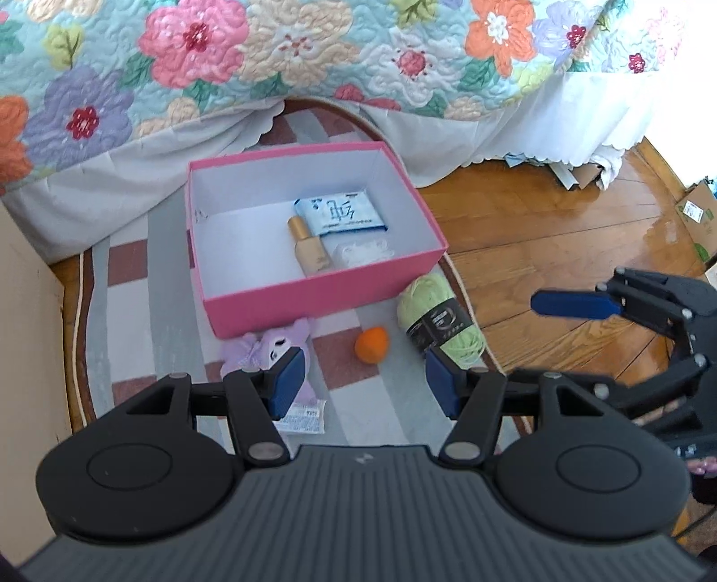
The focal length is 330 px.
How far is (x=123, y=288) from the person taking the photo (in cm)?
37.3

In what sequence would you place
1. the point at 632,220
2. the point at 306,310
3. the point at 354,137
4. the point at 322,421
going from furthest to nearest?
1. the point at 632,220
2. the point at 354,137
3. the point at 306,310
4. the point at 322,421

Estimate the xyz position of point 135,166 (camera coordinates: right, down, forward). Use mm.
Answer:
(-326, -161, 381)

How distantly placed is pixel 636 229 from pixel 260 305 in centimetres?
120.3

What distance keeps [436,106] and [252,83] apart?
276 mm

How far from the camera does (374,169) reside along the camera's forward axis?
1.700 feet

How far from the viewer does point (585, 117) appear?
528 mm

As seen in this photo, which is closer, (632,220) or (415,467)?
(415,467)

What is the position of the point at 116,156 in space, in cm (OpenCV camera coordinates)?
(-34.1, -16.8, 34.9)

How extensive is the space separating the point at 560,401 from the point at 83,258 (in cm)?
56.3

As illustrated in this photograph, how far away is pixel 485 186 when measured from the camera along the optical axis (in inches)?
27.13

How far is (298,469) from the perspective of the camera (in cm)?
5.4

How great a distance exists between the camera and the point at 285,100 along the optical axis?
483 millimetres

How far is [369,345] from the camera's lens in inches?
15.35

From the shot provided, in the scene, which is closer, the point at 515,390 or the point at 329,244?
the point at 515,390

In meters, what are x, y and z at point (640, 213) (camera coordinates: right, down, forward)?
(1.095, -0.256, 0.966)

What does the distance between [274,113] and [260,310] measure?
33.0cm

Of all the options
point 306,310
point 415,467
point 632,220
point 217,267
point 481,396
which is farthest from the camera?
point 632,220

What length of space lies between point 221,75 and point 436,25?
0.969ft

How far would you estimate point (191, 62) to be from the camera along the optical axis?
342 millimetres

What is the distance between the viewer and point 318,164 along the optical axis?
47.0cm

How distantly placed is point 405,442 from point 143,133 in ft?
1.78

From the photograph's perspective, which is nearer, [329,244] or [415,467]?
[415,467]
